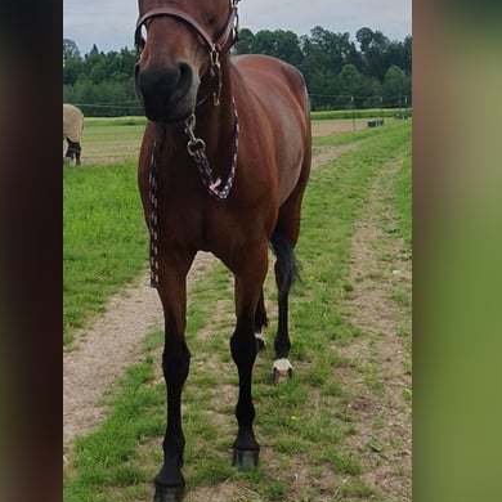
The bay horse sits 2.37 m from the camera.
